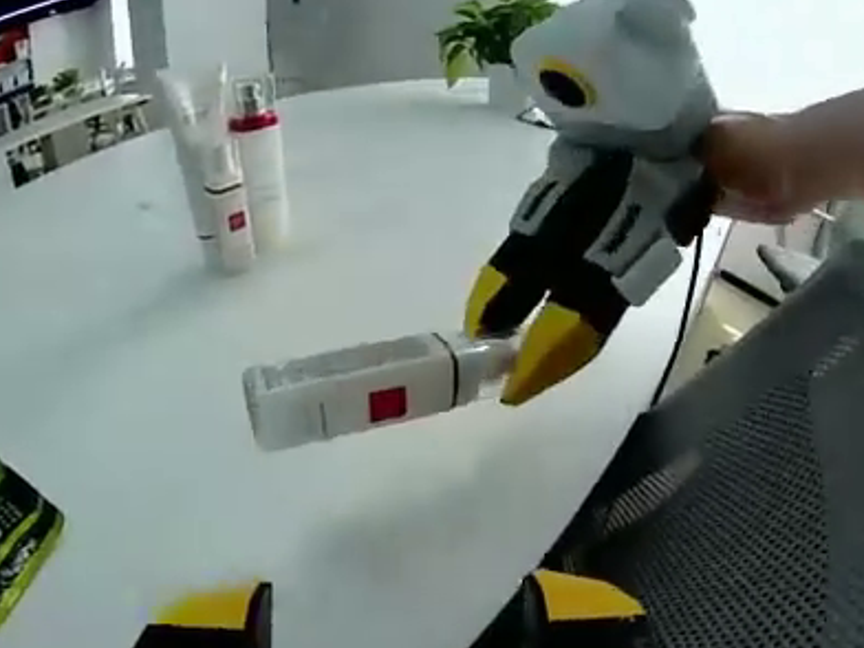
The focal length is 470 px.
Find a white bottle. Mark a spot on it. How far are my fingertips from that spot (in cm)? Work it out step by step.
Where the fingertips would meet: at (381, 548), depth ≈ 12.4 cm
White bottle: at (364, 386), depth ≈ 17.6 cm
Ahead = object depth - fingertip depth = 17.6 - 12.4 = 5.2 cm
Right of the fingertips ≈ -0.7 cm
Down from the fingertips ≈ -4.4 cm
Total distance = √(ahead² + right² + down²) = √(5.2² + (-0.7)² + (-4.4)²) = 6.8 cm
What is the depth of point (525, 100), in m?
0.970
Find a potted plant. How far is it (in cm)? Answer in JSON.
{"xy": [497, 16], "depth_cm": 84.8}
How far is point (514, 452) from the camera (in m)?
0.246
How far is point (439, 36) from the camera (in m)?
0.996
